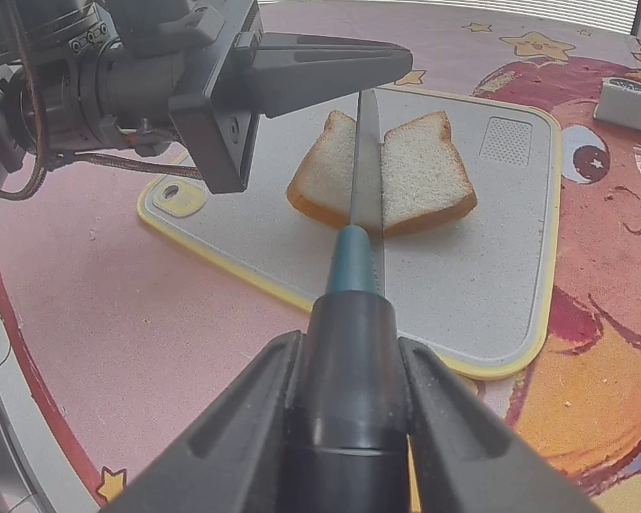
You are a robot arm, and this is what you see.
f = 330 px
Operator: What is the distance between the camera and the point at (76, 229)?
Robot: Roughly 8.9 inches
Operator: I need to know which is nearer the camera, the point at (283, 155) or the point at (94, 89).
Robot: The point at (94, 89)
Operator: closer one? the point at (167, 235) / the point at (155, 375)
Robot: The point at (155, 375)
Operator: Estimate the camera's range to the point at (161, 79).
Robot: Roughly 5.0 inches
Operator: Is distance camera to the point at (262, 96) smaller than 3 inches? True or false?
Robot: False
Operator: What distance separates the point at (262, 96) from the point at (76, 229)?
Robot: Roughly 7.4 inches
